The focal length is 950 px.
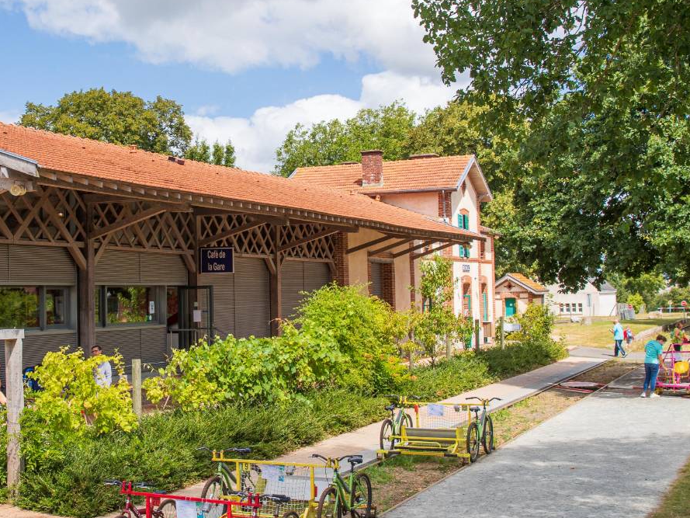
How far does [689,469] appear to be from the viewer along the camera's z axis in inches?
491

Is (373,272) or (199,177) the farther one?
(373,272)

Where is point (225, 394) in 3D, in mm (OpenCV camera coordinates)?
(-1682, 1905, 13248)

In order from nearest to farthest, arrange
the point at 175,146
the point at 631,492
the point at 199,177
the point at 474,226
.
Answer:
the point at 631,492 < the point at 199,177 < the point at 474,226 < the point at 175,146

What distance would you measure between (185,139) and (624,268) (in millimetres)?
28110

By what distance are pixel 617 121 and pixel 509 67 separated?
1174 millimetres

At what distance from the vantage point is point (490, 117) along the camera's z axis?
8942 millimetres

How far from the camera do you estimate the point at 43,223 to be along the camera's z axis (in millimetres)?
15177

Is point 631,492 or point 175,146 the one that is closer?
point 631,492

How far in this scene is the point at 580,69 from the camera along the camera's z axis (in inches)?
344

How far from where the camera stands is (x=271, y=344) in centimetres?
1432

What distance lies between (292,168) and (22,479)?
53.5 meters

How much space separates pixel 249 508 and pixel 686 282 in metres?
19.9

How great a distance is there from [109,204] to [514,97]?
9.54 meters

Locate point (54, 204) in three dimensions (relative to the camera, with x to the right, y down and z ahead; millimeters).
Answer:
(-4856, -903, 15361)

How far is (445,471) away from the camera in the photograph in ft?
40.2

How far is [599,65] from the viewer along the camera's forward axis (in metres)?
8.71

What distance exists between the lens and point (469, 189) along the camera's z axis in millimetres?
37939

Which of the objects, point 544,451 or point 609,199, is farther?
point 609,199

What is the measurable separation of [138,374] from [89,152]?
6383mm

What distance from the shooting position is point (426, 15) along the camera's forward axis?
864 cm

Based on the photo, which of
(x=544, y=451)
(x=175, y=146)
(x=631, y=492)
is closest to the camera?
(x=631, y=492)

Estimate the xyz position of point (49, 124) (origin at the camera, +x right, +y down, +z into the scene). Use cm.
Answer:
(-1423, -648, 4404)
